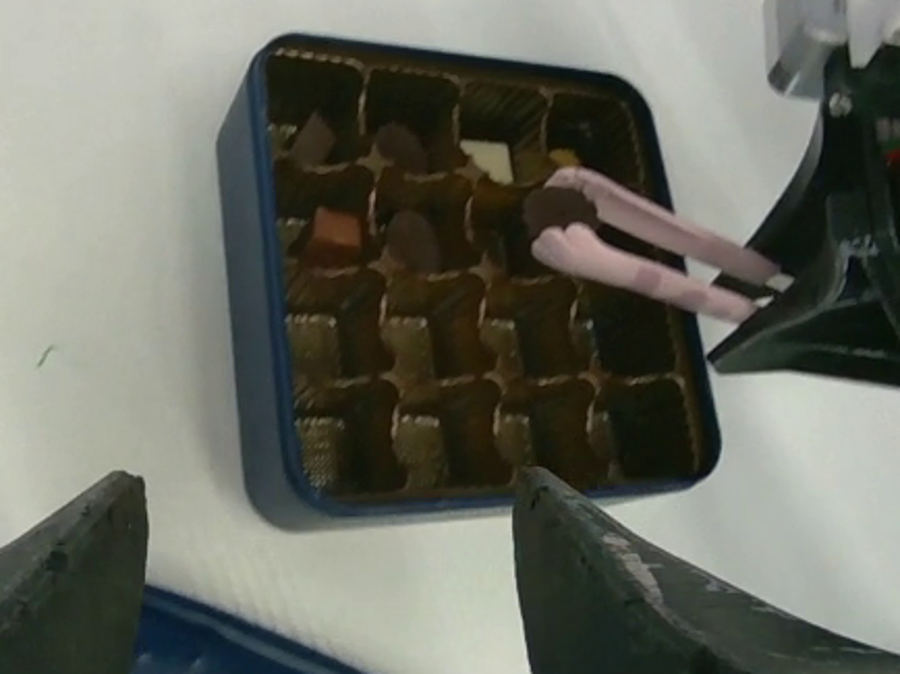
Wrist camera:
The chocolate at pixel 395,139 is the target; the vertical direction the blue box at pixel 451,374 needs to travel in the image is up.
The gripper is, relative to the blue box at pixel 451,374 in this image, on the left.
